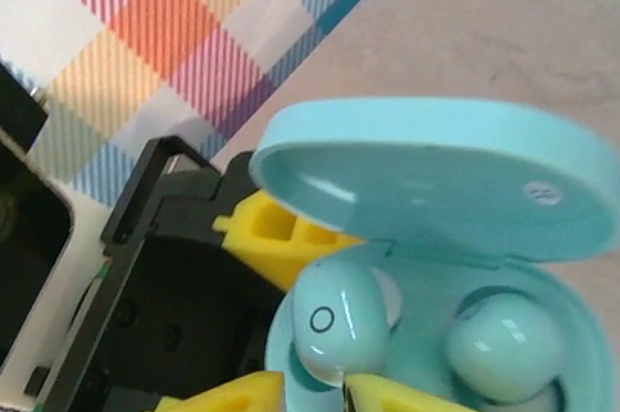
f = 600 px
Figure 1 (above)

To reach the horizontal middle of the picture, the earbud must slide left.
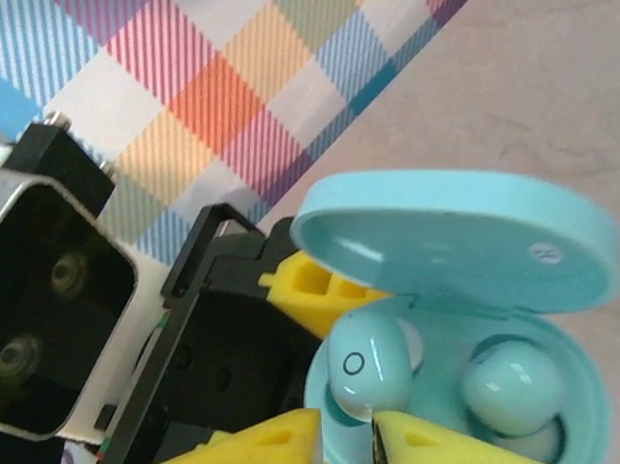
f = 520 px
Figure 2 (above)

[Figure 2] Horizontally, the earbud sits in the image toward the right.
